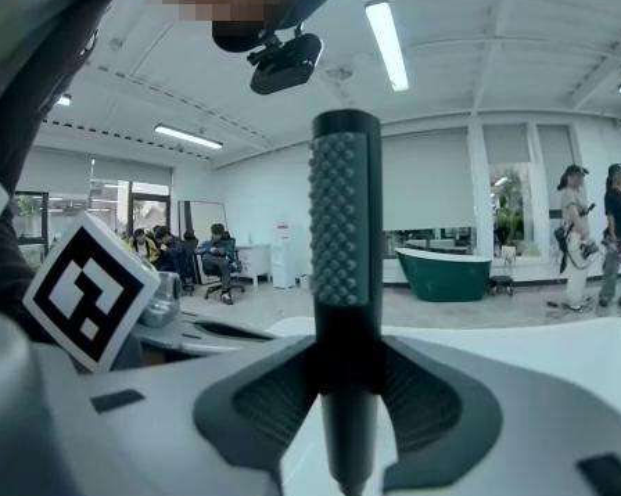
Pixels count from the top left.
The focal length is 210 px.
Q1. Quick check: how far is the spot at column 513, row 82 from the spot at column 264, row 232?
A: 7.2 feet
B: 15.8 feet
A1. B

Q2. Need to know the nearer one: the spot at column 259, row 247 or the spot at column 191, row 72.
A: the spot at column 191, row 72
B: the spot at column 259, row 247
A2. A

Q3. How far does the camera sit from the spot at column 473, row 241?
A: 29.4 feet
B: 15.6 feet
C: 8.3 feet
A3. C

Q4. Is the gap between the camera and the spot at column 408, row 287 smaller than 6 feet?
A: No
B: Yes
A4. A

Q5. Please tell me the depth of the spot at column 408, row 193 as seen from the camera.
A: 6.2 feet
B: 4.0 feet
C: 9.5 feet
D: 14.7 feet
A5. C

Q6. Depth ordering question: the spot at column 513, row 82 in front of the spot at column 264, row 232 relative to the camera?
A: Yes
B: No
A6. A

